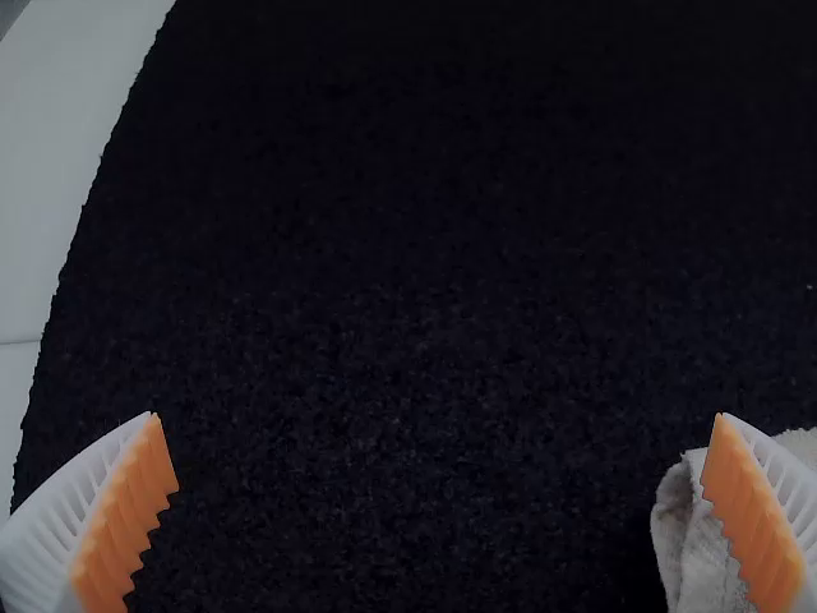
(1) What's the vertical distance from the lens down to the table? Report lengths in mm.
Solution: 211 millimeters
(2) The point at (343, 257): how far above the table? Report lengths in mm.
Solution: 0 millimeters
